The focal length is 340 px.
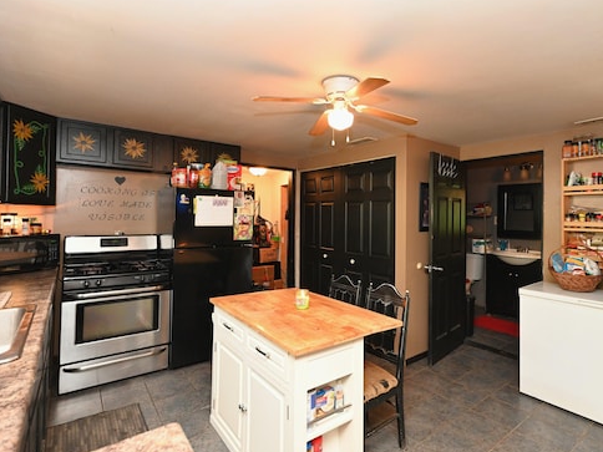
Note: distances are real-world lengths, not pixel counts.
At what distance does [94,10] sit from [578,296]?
355cm

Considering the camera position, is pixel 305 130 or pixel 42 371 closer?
pixel 42 371

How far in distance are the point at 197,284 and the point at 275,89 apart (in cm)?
203

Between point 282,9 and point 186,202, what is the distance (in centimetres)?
223

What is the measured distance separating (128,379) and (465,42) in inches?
140

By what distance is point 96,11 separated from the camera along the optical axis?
1420 millimetres

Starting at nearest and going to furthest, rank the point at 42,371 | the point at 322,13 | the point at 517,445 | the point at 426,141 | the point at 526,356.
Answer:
the point at 322,13 < the point at 42,371 < the point at 517,445 < the point at 526,356 < the point at 426,141

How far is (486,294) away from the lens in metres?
4.74

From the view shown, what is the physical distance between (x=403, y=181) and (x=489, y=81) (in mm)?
1473

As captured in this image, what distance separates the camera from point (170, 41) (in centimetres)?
164

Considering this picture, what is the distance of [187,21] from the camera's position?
57.5 inches

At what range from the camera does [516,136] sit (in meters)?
3.29

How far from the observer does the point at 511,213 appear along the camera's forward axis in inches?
185

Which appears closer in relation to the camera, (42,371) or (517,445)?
(42,371)

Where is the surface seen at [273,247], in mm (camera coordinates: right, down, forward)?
(-482, 366, 5998)

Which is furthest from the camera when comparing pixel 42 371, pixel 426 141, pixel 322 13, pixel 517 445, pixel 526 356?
pixel 426 141

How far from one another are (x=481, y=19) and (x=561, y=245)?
2.60 metres

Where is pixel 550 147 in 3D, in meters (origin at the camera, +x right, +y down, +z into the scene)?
(2.38, -0.75, 3.12)

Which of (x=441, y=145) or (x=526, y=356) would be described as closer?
(x=526, y=356)

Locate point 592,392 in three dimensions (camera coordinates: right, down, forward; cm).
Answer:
(215, 123, 244)

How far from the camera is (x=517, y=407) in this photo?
262 centimetres

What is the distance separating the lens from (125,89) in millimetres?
2282

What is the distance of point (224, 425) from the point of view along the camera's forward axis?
7.35ft
